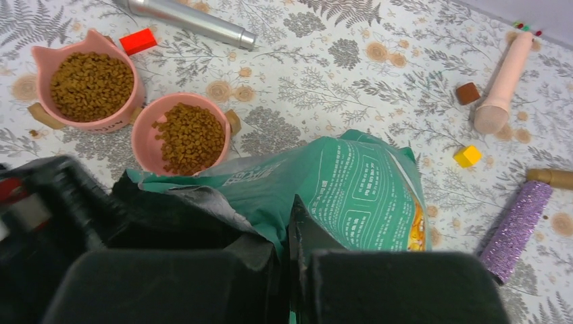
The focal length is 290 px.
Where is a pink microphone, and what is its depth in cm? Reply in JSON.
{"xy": [492, 113], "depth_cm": 47.6}
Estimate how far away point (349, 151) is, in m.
0.201
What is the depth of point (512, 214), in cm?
45.3
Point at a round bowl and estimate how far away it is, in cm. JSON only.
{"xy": [146, 145], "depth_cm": 40.6}
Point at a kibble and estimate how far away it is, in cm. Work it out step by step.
Position in the image: (92, 79)
Edge pixels: (51, 87), (132, 87)
Size in the image = 132 − 51 = 81 px
Actual size ≈ 10.6 cm
Distance = focal length × actual size ÷ size in the image = 290 × 10.6 ÷ 81 = 38.0 cm
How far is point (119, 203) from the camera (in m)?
0.118
